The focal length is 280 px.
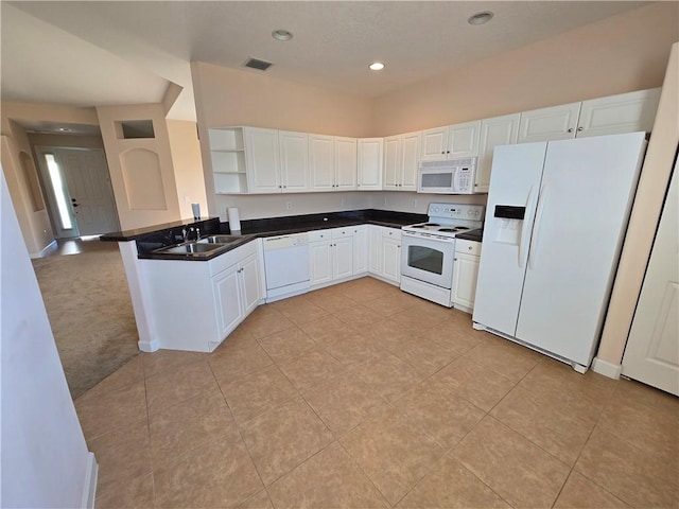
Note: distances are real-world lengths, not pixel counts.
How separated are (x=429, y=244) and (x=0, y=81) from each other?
253 inches

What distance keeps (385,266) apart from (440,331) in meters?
1.40

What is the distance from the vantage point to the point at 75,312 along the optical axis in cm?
333

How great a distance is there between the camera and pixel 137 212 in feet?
20.0

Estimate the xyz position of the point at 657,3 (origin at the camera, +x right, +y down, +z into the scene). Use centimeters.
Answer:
(245, -193, 217)

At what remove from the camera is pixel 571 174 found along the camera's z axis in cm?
210

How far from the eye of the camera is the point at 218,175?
135 inches

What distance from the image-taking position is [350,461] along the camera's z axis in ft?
5.04

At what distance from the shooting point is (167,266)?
2.38 metres

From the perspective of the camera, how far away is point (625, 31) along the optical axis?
91.6 inches

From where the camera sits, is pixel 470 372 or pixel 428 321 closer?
pixel 470 372

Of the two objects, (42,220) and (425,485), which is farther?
(42,220)

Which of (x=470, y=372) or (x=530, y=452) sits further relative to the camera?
(x=470, y=372)

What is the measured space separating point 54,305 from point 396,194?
4829mm

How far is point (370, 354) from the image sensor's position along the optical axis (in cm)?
249

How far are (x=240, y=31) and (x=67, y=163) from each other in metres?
7.65

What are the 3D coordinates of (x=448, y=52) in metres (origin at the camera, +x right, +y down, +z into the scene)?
(1.14, -2.12, 2.95)

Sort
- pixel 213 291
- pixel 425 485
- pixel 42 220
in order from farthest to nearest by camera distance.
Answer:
pixel 42 220 > pixel 213 291 > pixel 425 485

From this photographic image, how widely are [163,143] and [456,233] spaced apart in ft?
19.3

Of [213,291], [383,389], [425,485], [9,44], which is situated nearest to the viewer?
[425,485]

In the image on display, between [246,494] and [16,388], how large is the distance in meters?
1.06

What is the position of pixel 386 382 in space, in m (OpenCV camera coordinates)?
(0.36, 0.98, 2.15)

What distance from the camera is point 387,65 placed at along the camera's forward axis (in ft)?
10.7
